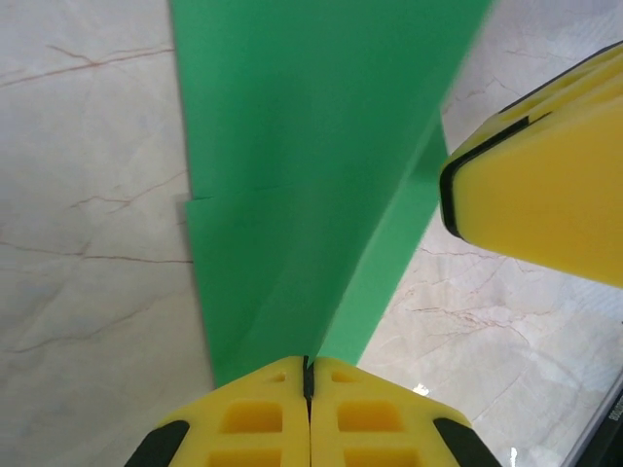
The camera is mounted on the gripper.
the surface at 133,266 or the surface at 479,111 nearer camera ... The surface at 133,266
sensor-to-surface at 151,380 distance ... 8.9 centimetres
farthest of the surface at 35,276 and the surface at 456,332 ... The surface at 456,332
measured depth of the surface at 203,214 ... 9.5 centimetres
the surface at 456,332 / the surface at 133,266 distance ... 13.7 centimetres
